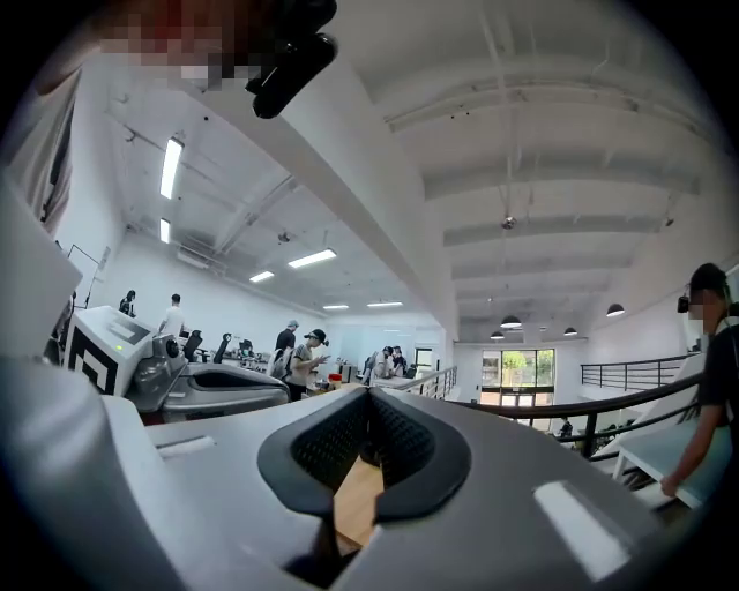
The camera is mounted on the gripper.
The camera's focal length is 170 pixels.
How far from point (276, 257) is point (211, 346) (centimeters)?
Approx. 335.7 cm.
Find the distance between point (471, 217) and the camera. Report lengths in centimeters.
Approx. 270.0 cm.
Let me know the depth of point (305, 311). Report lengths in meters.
Approx. 6.637 m.
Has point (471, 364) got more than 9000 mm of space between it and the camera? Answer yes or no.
No.
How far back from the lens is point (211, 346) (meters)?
Approx. 4.081 m.
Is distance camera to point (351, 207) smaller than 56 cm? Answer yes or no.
No.
